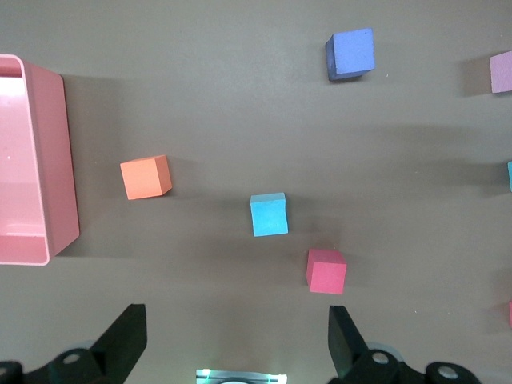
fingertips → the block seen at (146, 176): 39.8cm.
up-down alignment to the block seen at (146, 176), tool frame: Up by 6.3cm.
